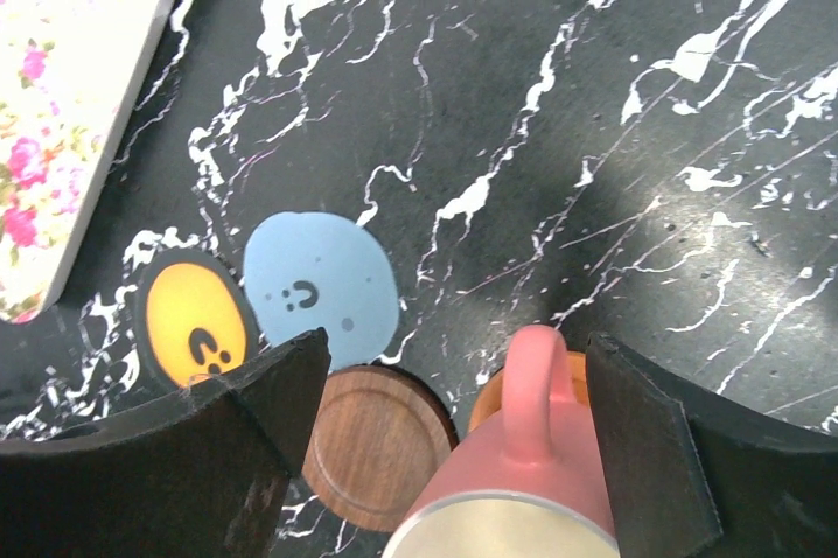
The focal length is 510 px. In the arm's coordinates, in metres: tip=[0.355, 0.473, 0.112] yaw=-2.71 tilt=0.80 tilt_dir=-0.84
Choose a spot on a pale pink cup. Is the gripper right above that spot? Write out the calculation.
Pale pink cup: pixel (514, 496)
Spot straight below the gripper: (516, 299)
Offset right in the image ~ 0.023 m
Offset up in the image ~ -0.035 m
Image right, in the arm's axes = (cos(yaw), sin(yaw)) = (cos(-2.71), sin(-2.71)) = (-0.908, -0.418)
Image up, in the arm's axes = (-sin(yaw), cos(yaw)) = (0.418, -0.908)
Move = offset right * image right + offset up * image up = 0.023 * (-0.908, -0.418) + (-0.035) * (0.418, -0.908) = (-0.036, 0.022) m
Goal = tip + move = (0.355, 0.473) + (-0.036, 0.022) = (0.319, 0.495) m
Length of the move = sqrt((-0.036)**2 + 0.022**2) = 0.042 m
Lined up (within 0.02 m)? 0.042 >= 0.02, so no
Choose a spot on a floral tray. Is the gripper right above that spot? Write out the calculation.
Floral tray: pixel (68, 44)
Spot straight below the gripper: (516, 299)
Offset right in the image ~ -0.242 m
Offset up in the image ~ 0.132 m
Image right, in the arm's axes = (cos(yaw), sin(yaw)) = (cos(-2.71), sin(-2.71)) = (-0.908, -0.418)
Image up, in the arm's axes = (-sin(yaw), cos(yaw)) = (0.418, -0.908)
Move = offset right * image right + offset up * image up = -0.242 * (-0.908, -0.418) + 0.132 * (0.418, -0.908) = (0.275, -0.019) m
Goal = tip + move = (0.355, 0.473) + (0.275, -0.019) = (0.630, 0.454) m
Length of the move = sqrt(0.275**2 + (-0.019)**2) = 0.276 m
Lined up (within 0.02 m)? 0.276 >= 0.02, so no
